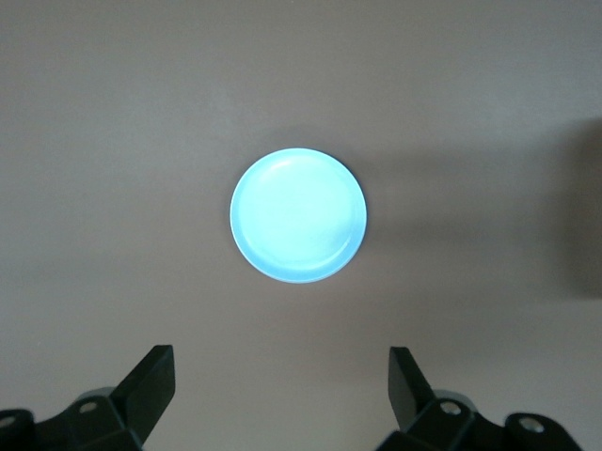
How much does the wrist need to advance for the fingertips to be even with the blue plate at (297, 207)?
About 35.2 cm.
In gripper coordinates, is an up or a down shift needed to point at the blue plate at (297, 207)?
Up.
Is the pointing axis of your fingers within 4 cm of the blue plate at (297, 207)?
Nope.
